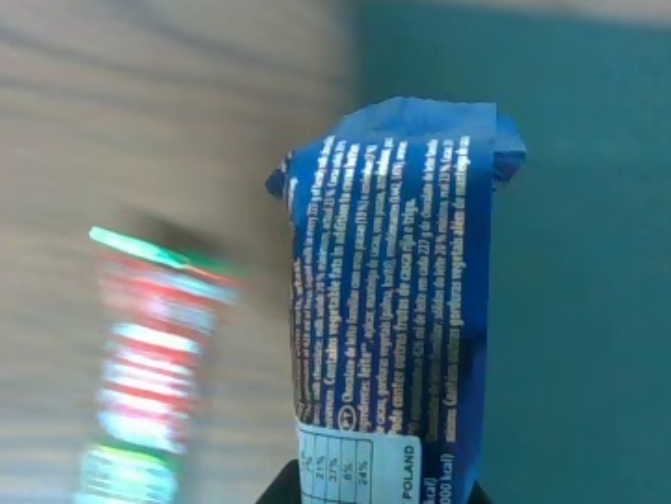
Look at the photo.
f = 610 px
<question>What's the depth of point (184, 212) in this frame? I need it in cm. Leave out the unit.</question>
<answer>26</answer>
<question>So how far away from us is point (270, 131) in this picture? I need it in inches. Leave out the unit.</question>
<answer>11</answer>
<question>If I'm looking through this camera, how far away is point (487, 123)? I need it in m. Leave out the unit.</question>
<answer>0.08</answer>
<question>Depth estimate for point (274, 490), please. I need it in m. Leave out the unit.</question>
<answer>0.08</answer>
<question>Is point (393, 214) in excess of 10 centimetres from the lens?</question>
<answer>No</answer>
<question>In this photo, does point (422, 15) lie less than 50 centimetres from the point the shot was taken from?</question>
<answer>Yes</answer>
